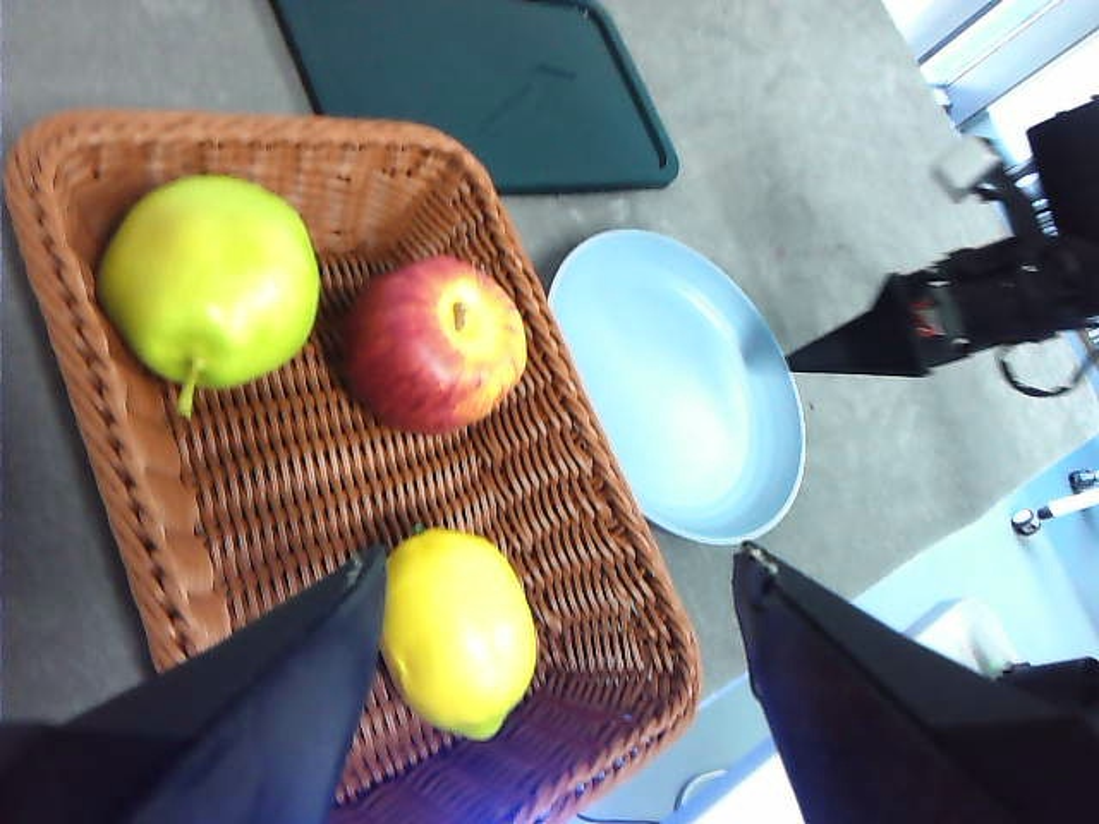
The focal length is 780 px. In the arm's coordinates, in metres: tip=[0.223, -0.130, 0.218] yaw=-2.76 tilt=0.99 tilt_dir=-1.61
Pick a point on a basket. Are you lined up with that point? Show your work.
Basket: at (102, 397)
Spot straight below the gripper: (263, 726)
Gap right in the picture ≈ -0.079 m
Gap up in the picture ≈ 0.083 m
Picture right, in the arm's axes = (cos(yaw), sin(yaw)) = (cos(-2.76), sin(-2.76)) = (-0.928, -0.372)
Picture up, in the arm's axes = (-sin(yaw), cos(yaw)) = (0.372, -0.928)
Move = gap right × picture right + gap up × picture up = -0.079 × (-0.928, -0.372) + 0.083 × (0.372, -0.928) = (0.104, -0.048) m
Target = tip + move = (0.223, -0.130) + (0.104, -0.048) = (0.327, -0.178) m
Length of the move = √(0.104² + (-0.048)²) = 0.115 m
Lined up (within 0.02 m)? 0.115 ≥ 0.02, so no
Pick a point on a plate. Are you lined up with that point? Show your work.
Plate: at (677, 387)
Spot straight below the gripper: (263, 726)
Gap right in the picture ≈ 0.214 m
Gap up in the picture ≈ 0.211 m
Picture right, in the arm's axes = (cos(yaw), sin(yaw)) = (cos(-2.76), sin(-2.76)) = (-0.928, -0.372)
Picture up, in the arm's axes = (-sin(yaw), cos(yaw)) = (0.372, -0.928)
Move = gap right × picture right + gap up × picture up = 0.214 × (-0.928, -0.372) + 0.211 × (0.372, -0.928) = (-0.120, -0.275) m
Target = tip + move = (0.223, -0.130) + (-0.120, -0.275) = (0.103, -0.405) m
Length of the move = √((-0.120)² + (-0.275)²) = 0.300 m
Lined up (within 0.02 m)? 0.300 ≥ 0.02, so no
